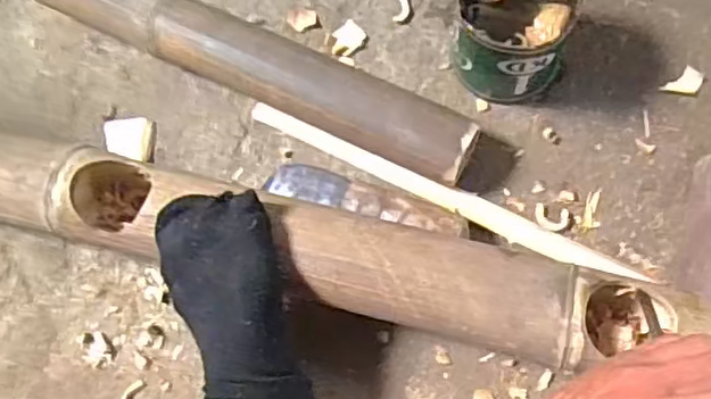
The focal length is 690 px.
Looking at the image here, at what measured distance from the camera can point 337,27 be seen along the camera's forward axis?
670mm

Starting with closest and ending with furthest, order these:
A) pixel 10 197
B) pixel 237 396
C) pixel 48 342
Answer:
pixel 237 396 < pixel 10 197 < pixel 48 342

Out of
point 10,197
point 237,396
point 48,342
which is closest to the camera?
point 237,396

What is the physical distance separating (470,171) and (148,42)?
1.005ft

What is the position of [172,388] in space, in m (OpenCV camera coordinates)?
(-0.160, 0.168, 0.619)

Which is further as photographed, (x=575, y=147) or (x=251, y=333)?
(x=575, y=147)

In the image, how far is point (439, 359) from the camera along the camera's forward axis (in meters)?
0.580

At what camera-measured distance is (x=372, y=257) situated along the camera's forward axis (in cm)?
50.9

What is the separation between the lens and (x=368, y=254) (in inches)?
20.09

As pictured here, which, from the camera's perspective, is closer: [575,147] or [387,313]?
[387,313]

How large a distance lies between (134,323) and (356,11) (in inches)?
13.87

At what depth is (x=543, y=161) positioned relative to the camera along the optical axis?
0.609 m

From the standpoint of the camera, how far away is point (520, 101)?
0.626m

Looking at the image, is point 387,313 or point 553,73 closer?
point 387,313

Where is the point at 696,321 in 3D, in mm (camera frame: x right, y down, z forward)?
(234, 83, 445)

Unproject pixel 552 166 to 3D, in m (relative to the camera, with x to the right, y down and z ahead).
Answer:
(0.178, -0.030, 0.608)

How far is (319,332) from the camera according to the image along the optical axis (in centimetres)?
60.0

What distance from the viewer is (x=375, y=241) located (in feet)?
1.676

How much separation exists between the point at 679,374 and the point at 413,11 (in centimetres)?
42.2

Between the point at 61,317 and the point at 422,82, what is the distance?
0.387 meters

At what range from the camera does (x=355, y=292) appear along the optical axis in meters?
0.511

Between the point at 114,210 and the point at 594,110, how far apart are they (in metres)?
0.434

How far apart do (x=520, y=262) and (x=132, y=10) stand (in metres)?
0.403
